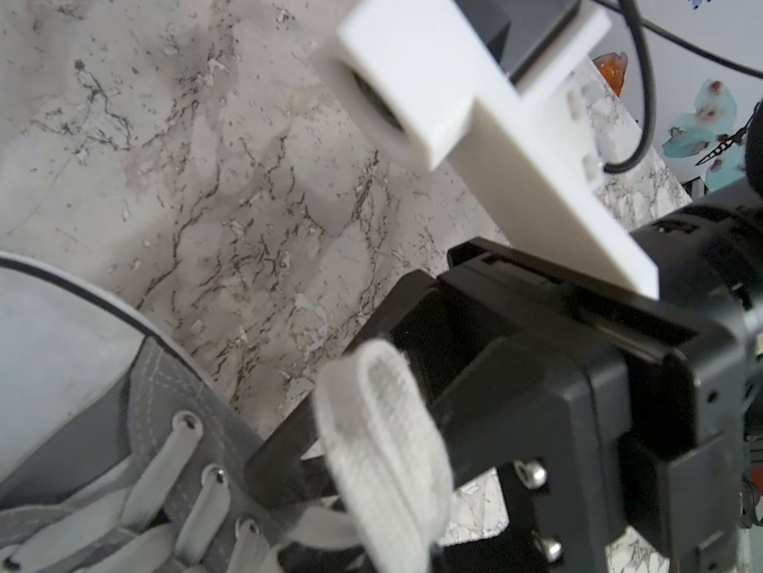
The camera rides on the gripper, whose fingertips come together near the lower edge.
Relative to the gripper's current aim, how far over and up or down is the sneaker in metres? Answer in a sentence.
To line the gripper up with the sneaker, it should move 0.091 m left and 0.011 m up.
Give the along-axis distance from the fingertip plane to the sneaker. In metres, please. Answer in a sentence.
Along the gripper's pointing direction, the sneaker lies ahead of the fingertips by 0.018 m.
